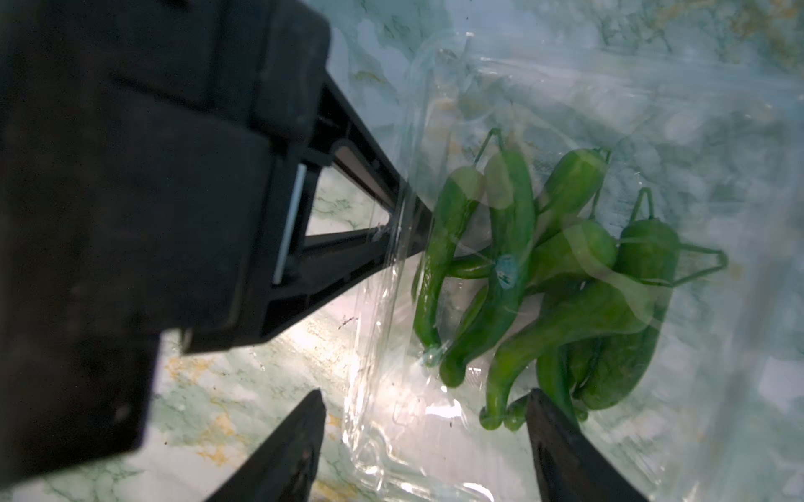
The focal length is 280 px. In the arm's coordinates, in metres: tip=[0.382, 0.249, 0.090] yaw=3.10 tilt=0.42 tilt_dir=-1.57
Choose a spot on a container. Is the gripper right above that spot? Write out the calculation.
Container: pixel (699, 128)
Going straight down, the gripper lands at: (419, 339)
Gap right in the image ≈ 0.158 m
Gap up in the image ≈ 0.111 m
Image right, in the arm's axes = (cos(yaw), sin(yaw)) = (cos(3.10), sin(3.10)) = (-0.999, 0.042)
Image up, in the arm's axes = (-sin(yaw), cos(yaw)) = (-0.042, -0.999)
Move = gap right · image right + gap up · image up = 0.158 · (-0.999, 0.042) + 0.111 · (-0.042, -0.999) = (-0.163, -0.104) m
Goal = tip + move = (0.382, 0.249) + (-0.163, -0.104) = (0.219, 0.145) m
Length of the move = √((-0.163)² + (-0.104)²) = 0.193 m
Lined up (within 0.02 m)? 0.193 ≥ 0.02, so no
